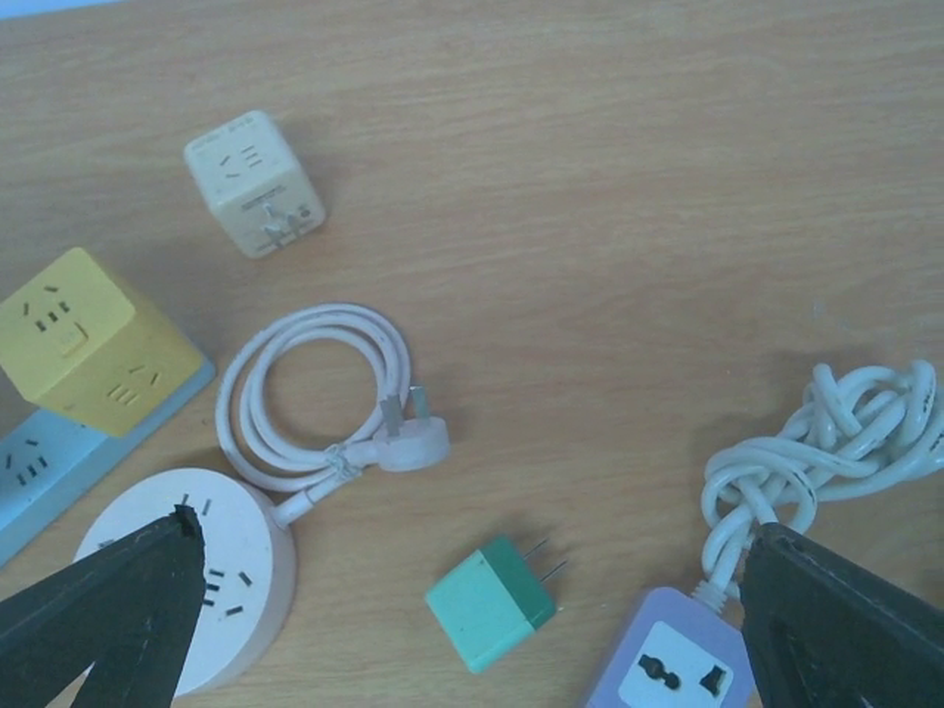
Q: In the gripper frame, what is the left/right and up/down move toward the green two-pin plug at pixel column 494, row 602?
A. right: 0.4 inches and down: 5.2 inches
B. right: 0.4 inches and up: 5.2 inches
A: A.
Q: how far is the round pink power strip at pixel column 223, row 583 in front of gripper along the direction its pointing
A. 2.8 inches
B. 4.5 inches
A: B.
Q: How far do the fingertips need to slide left or right to match up with the round pink power strip at pixel column 223, row 583?
A. right: 4.4 inches
B. left: 4.4 inches
A: B.
Q: After going 2 inches forward, am I still short of the green two-pin plug at pixel column 494, row 602?
A. No
B. Yes
A: B.
